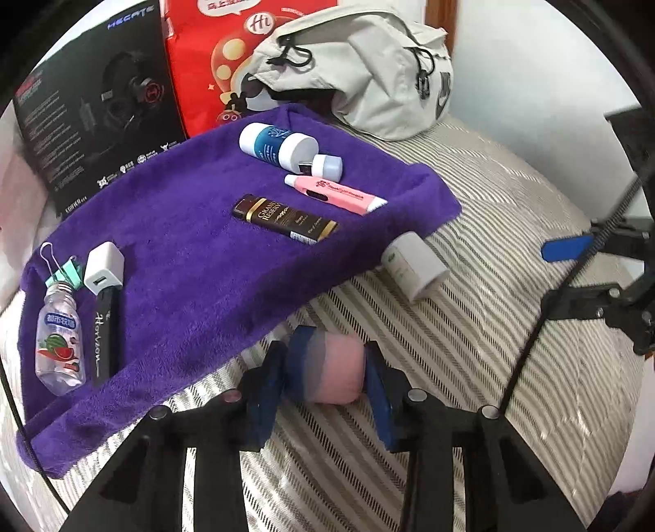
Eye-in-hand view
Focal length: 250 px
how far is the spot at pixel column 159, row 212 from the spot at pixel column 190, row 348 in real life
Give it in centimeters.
Roughly 15.8 centimeters.
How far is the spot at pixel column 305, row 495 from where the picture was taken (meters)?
Roughly 0.086 meters.
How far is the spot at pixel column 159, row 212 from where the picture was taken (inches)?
The spot at pixel column 159, row 212 sits about 7.3 inches away.
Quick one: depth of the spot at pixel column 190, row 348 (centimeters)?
Close to 9.5 centimeters.
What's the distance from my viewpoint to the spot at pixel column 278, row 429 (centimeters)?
Close to 10.5 centimeters.
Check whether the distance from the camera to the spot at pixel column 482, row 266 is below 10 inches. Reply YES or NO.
YES
